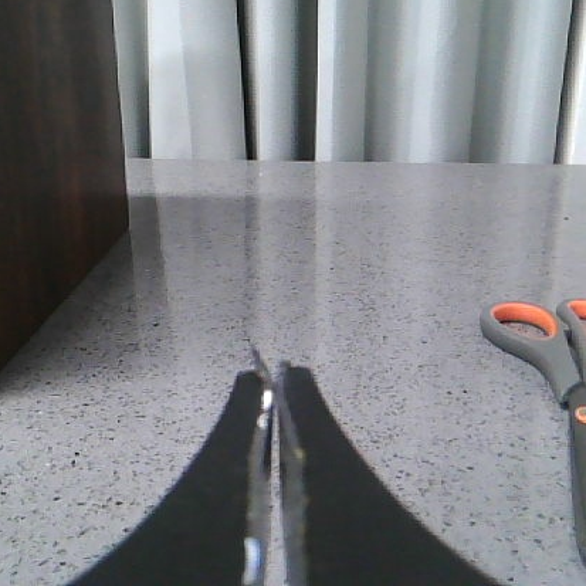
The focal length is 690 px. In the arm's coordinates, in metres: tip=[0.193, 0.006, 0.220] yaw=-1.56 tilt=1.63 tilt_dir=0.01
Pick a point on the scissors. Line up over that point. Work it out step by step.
Scissors: at (573, 393)
Where the gripper would land: below the picture
Error right in the picture ≈ 0.130 m
Error up in the picture ≈ 0.169 m
Picture right, in the arm's axes = (cos(yaw), sin(yaw)) = (cos(-1.56), sin(-1.56)) = (0.011, -1.000)
Picture up, in the arm's axes = (-sin(yaw), cos(yaw)) = (1.000, 0.011)
Move = error right · picture right + error up · picture up = 0.130 · (0.011, -1.000) + 0.169 · (1.000, 0.011) = (0.170, -0.128) m
Target = tip + move = (0.193, 0.006) + (0.170, -0.128) = (0.363, -0.122) m
Distance to move = √(0.170² + (-0.128)²) = 0.213 m
Already lined up (within 0.02 m)? 0.213 ≥ 0.02, so no
